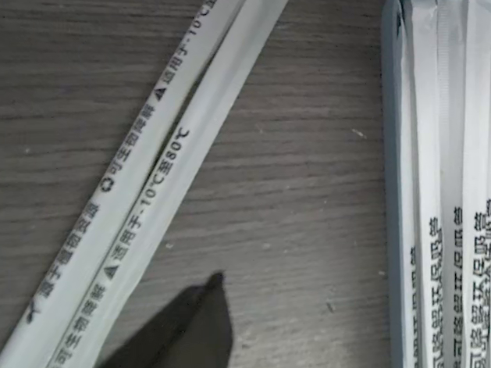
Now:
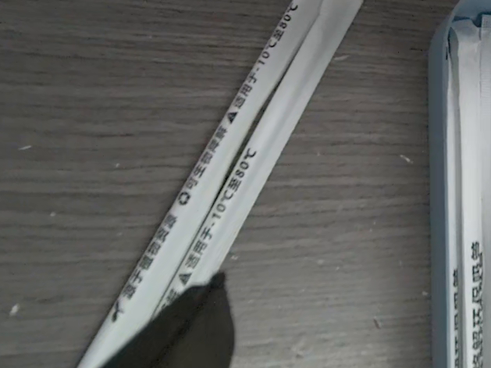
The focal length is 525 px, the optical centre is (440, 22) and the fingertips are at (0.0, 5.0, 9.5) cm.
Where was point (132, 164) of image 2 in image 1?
[45, 149]
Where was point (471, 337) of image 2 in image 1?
[430, 315]
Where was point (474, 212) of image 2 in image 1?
[432, 187]
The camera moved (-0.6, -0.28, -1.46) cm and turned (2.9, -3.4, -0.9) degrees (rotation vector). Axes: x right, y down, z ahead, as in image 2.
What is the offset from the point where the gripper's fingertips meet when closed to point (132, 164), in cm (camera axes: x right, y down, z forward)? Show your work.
In image 1: (45, 149)
Lens distortion: small
Corrected for the turn = (45, 149) rotated by (-2.9, 3.4, 0.9) degrees = (85, 166)
Disparity in x = 85 - 132 = -47 px
Pixels from centre = 85 - 440 = -355 px
Depth = (focal length · move right - pixels from centre · move ahead) / disparity = (525 · (-0.6) - (-355) · (-1.46)) / (-47) = (-315 - 518.3) / (-47) = -833.3 / (-47) = 17.7 cm
Right of the camera ≈ -10.4 cm
Down from the camera ≈ 4.5 cm
From the fingertips = (right, down, depth) - fingertips = (-10.4, 4.5, 17.7) - (0.0, 5.0, 9.5) = (-10.4, -0.5, 8.2) cm
Is that point where the fingertips would close? no
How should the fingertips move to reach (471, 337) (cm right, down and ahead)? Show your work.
In image 1: (430, 315)
Lens distortion: small
Corrected for the turn = (430, 315) rotated by (-2.9, 3.4, 0.9) degrees = (456, 351)
Disparity in x = 456 - 471 = -15 px
Pixels from centre = 456 - 440 = 16 px
Depth = (focal length · move right - pixels from centre · move ahead) / disparity = (525 · (-0.6) - 16 · (-1.46)) / (-15) = (-315 - (-23.36)) / (-15) = -291.64 / (-15) = 19.4 cm
Right of the camera ≈ 1.1 cm
Down from the camera ≈ 10.9 cm
From the fingertips = (right, down, depth) - fingertips = (1.1, 10.9, 19.4) - (0.0, 5.0, 9.5) = (1.1, 5.9, 9.9) cm
Is that point where the fingertips would close? no
